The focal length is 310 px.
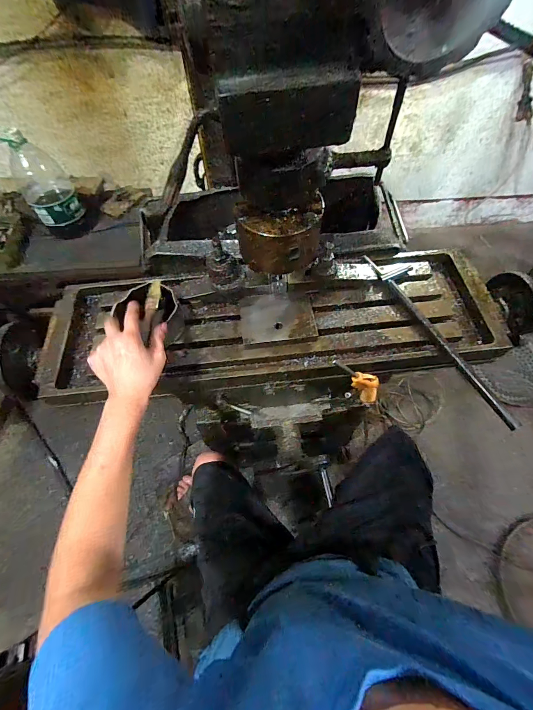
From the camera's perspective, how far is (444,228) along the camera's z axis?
6.101 feet

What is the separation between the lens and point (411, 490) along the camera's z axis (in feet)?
1.915

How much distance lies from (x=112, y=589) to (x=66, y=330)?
0.438m

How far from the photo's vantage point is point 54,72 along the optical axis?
117.9 cm

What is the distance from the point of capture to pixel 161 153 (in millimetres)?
1484

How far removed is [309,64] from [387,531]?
635 mm

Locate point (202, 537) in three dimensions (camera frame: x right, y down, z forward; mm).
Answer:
(-123, 350, 601)

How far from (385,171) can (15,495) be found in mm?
2216

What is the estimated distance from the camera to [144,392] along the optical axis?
39.9 cm

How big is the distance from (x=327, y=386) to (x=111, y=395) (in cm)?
39.0

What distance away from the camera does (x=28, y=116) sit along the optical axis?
51.69 inches

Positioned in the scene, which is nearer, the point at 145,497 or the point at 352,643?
the point at 352,643

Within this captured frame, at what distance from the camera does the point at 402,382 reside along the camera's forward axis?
1.327 metres

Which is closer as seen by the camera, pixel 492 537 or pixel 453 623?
pixel 453 623

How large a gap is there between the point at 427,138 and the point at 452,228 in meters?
0.565

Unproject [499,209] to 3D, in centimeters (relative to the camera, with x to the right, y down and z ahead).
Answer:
(134.3, -83.7, 180.6)

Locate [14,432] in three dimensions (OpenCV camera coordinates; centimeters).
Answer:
(-110.3, 33.8, 137.2)

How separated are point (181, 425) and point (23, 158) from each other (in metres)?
1.116

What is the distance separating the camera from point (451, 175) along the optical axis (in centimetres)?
165.5

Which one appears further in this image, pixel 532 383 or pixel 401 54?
pixel 532 383

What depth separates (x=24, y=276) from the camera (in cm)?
117.8

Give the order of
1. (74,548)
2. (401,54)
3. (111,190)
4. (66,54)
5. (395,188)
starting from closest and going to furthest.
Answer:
(401,54), (74,548), (66,54), (111,190), (395,188)

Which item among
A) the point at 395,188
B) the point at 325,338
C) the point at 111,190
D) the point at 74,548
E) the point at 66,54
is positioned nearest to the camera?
the point at 74,548
